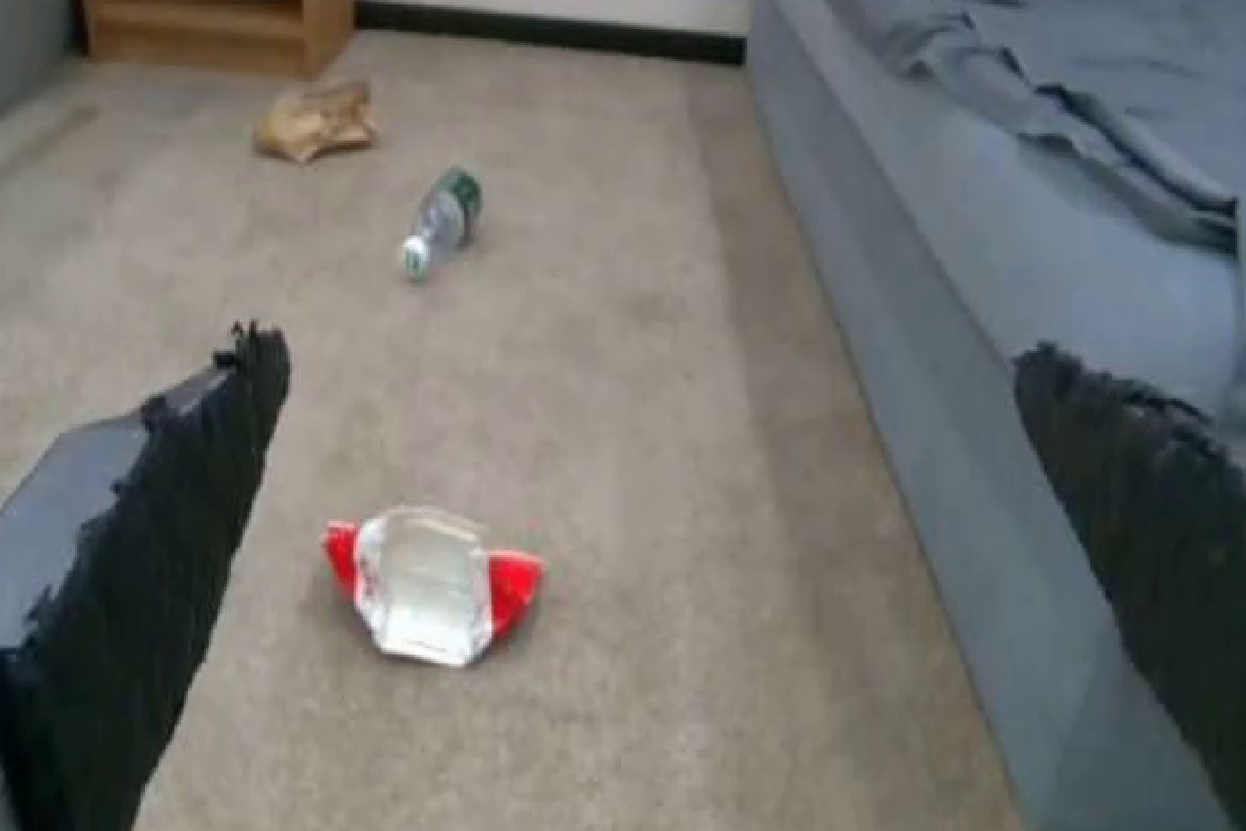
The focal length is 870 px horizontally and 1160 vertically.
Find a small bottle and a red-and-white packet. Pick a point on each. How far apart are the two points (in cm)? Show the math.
Small bottle: pixel (443, 222), depth: about 105.5 cm
Red-and-white packet: pixel (432, 588), depth: about 61.3 cm
Gap across the image: about 25.5 cm
Depth gap = 105.5 - 61.3 = 44.2 cm
Distance = sqrt(gap across the image^2 + depth gap^2) = sqrt(25.5^2 + 44.2^2) = 51.0 cm
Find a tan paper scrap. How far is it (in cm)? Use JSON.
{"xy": [314, 120], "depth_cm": 128.3}
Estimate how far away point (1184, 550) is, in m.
0.090
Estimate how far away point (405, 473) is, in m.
0.769
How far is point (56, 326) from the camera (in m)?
0.886
